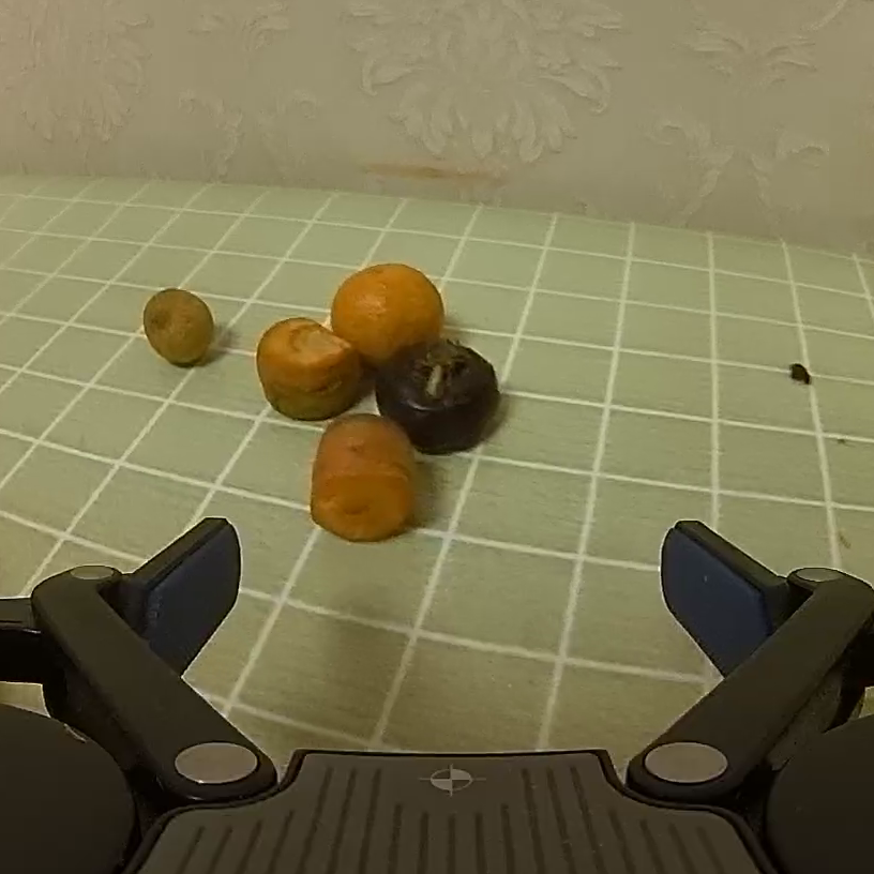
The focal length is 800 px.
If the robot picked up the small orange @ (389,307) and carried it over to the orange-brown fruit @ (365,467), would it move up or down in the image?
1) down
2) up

1

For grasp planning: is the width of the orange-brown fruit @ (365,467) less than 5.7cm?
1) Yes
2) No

1

